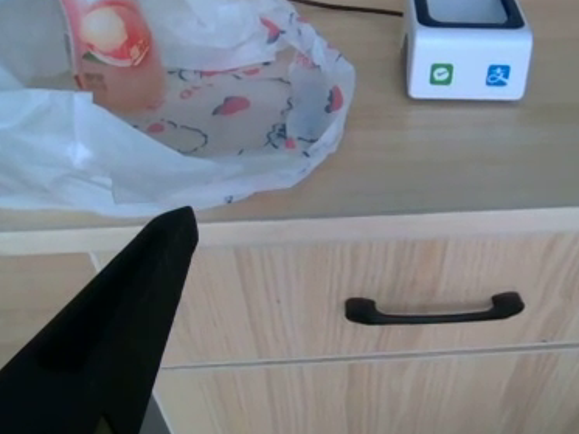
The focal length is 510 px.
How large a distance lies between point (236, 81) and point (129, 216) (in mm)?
182

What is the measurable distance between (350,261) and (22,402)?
0.27 m

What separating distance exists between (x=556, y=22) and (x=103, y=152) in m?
0.51

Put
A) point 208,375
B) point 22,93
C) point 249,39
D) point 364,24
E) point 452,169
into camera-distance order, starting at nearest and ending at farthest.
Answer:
point 22,93 → point 452,169 → point 208,375 → point 249,39 → point 364,24

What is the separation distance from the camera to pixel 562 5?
0.57 metres

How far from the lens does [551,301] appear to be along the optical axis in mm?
358

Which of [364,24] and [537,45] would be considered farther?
[364,24]

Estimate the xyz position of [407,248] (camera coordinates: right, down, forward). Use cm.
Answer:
(7.9, 2.2, 32.8)

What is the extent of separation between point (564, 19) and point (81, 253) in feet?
1.76

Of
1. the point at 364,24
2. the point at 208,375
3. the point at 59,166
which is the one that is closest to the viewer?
the point at 59,166

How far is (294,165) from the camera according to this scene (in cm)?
31.6

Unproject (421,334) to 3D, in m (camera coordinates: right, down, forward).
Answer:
(0.104, 0.092, 0.384)

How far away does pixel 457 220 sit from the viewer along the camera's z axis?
311 millimetres

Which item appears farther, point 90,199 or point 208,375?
point 208,375

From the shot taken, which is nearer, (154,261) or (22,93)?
(154,261)

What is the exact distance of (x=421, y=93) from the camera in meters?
0.41

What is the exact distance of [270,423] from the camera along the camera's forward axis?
47.6 centimetres

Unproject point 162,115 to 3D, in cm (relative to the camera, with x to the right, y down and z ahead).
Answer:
(-9.4, -7.6, 41.4)

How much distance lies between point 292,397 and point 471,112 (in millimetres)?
286

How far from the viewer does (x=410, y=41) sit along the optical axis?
0.41 meters

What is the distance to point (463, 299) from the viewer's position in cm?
35.8

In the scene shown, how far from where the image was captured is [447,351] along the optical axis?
1.310ft

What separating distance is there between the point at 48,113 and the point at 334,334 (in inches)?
9.37
